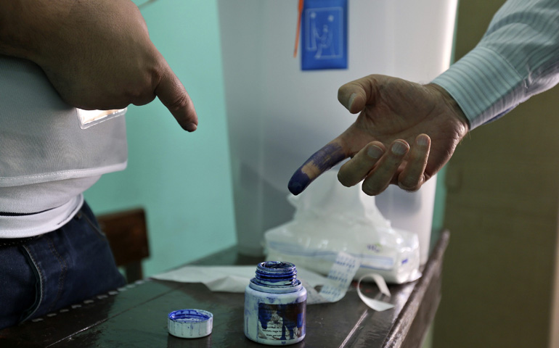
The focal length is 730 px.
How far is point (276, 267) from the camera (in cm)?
65.5
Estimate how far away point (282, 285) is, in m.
0.642
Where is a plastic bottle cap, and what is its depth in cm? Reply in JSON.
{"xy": [190, 323], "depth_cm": 65.1}
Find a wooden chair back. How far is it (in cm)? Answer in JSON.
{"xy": [127, 240], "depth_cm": 113.9}
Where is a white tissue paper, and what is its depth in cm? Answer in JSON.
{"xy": [343, 233], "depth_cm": 85.8}
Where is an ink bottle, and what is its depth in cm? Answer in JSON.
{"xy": [275, 305], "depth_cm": 63.5}
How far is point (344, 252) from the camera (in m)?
0.831
